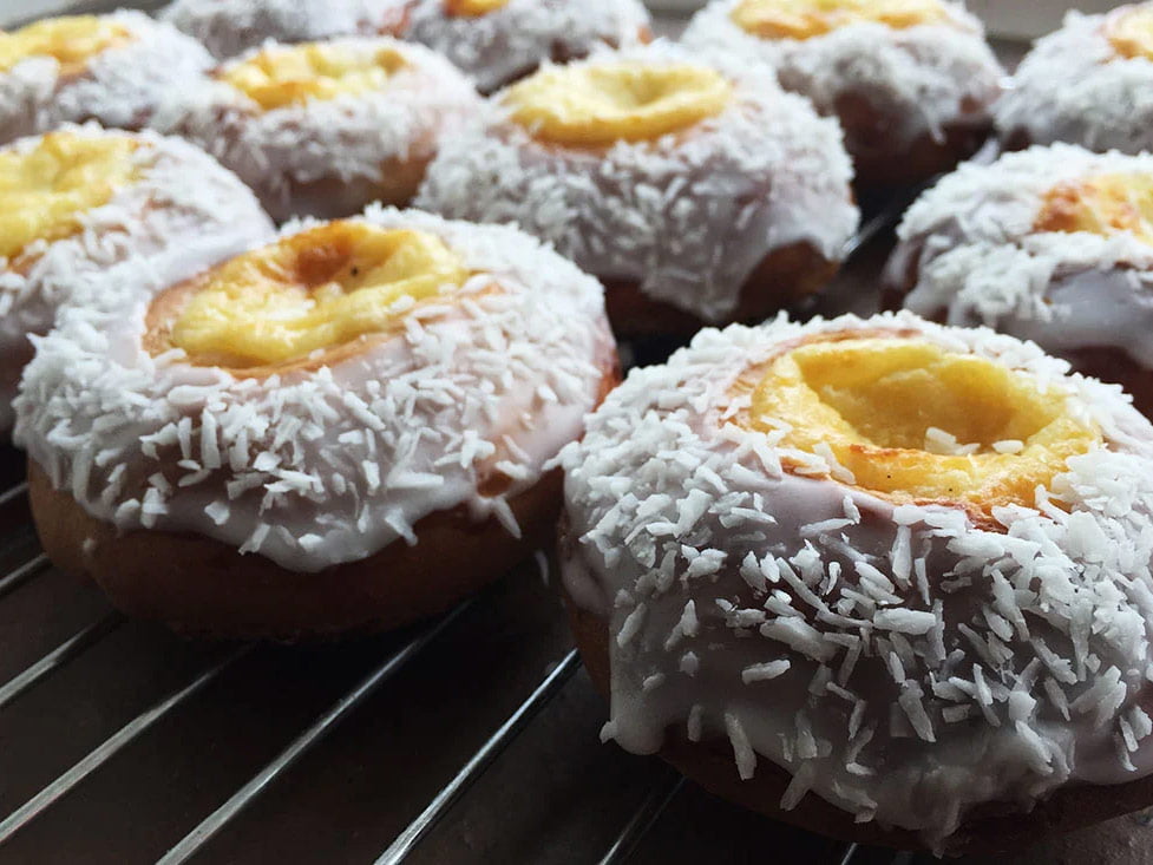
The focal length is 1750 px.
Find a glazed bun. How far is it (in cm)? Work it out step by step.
Location: (314, 426)
Opposite edges: (35, 502), (611, 346)
Apparent span = √((611 - 35)² + (502 - 346)²) = 597 px
Physical span ≈ 9.0 cm
Distance = focal length · physical span / apparent span = 1750 · 9.0 / 597 = 26.4 cm
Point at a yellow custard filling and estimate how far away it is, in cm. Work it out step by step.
Location: (921, 420)
Opposite edges: (751, 385), (1083, 452)
Apparent span = √((1083 - 751)² + (452 - 385)²) = 339 px
Physical span ≈ 4.7 cm
Distance = focal length · physical span / apparent span = 1750 · 4.7 / 339 = 24.3 cm
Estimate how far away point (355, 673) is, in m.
0.271
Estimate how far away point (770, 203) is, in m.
0.327
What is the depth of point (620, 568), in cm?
23.6
